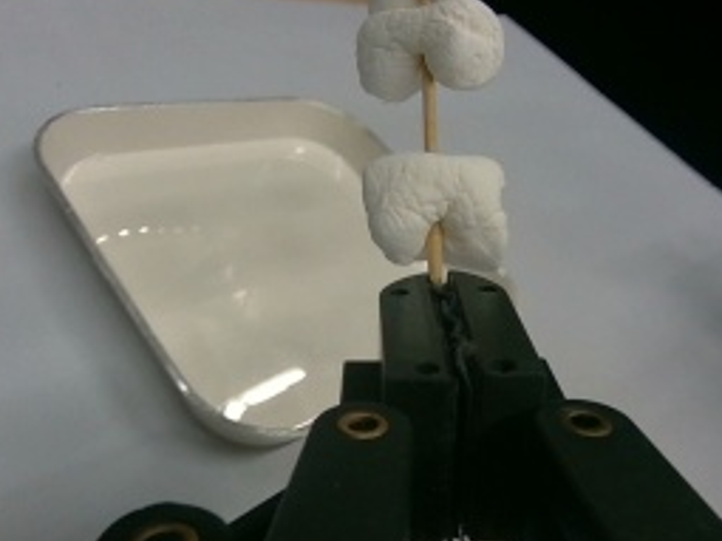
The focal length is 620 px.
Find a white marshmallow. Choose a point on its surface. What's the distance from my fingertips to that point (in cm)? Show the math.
Where the fingertips would meet: at (431, 347), depth ≈ 11.4 cm
White marshmallow: at (426, 188), depth ≈ 9.1 cm
Ahead = object depth − fingertip depth = 9.1 − 11.4 = -2.3 cm
Right of the fingertips ≈ -0.3 cm
Down from the fingertips ≈ -2.5 cm
Straight-line distance = √(ahead² + right² + down²) = √((-2.3)² + (-0.3)² + (-2.5)²) = 3.4 cm
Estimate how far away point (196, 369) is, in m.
0.193
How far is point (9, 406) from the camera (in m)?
0.163
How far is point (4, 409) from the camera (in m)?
0.162
